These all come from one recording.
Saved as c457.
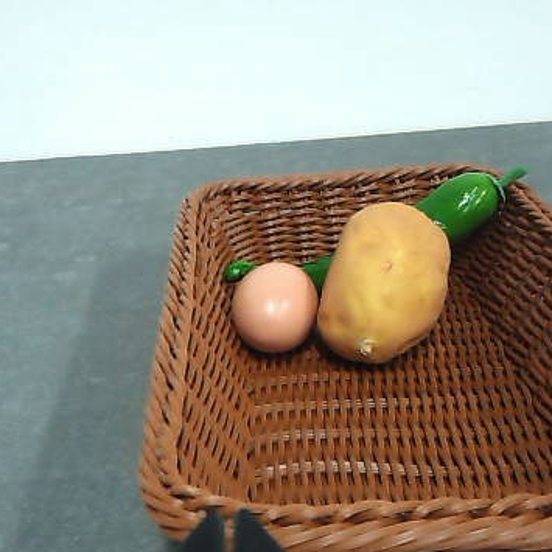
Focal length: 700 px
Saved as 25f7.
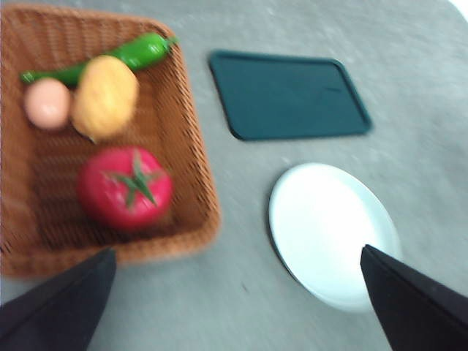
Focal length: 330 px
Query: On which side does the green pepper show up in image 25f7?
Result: left
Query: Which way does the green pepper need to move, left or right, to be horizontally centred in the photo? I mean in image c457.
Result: left
